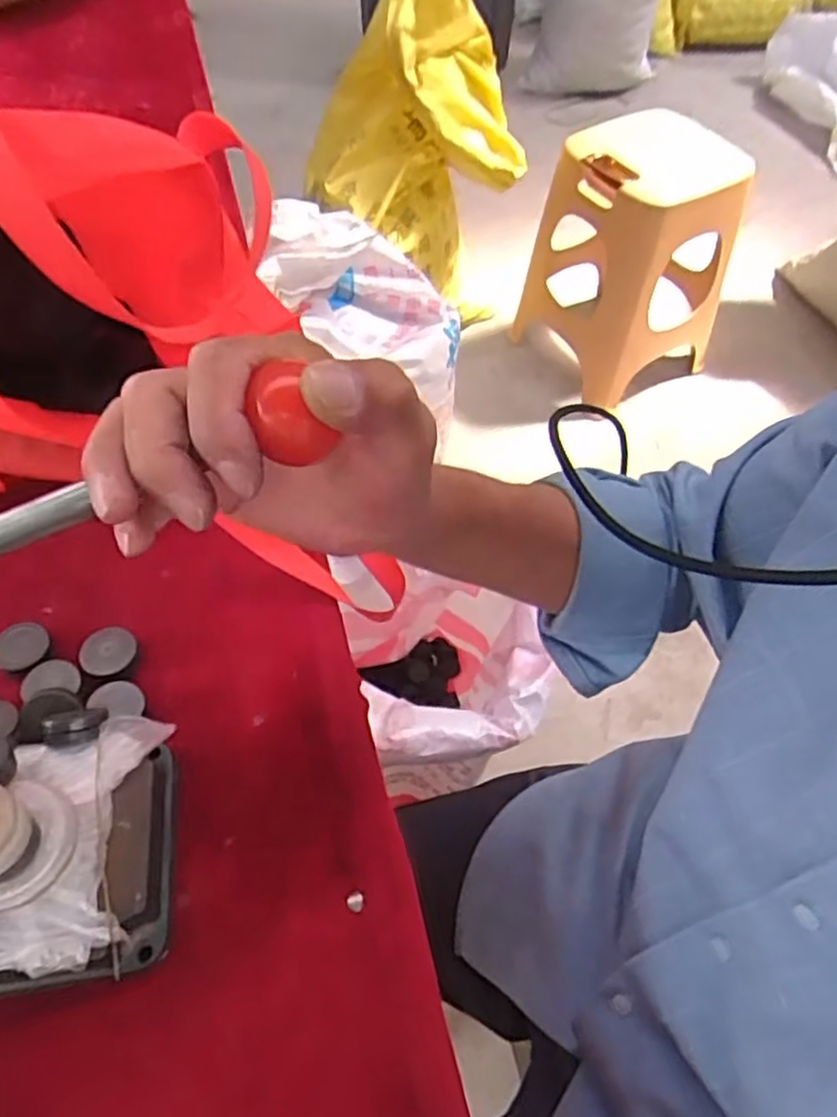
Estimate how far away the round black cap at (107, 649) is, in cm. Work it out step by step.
Endpoints: (78, 652), (137, 652)
Physical size ≈ 3.7 cm
Size in the image = 137 - 78 = 59 px
Focal length ≈ 710 px
Distance from the camera = focal length * physical size / size in the image = 710 * 3.7 / 59 = 44.5 cm
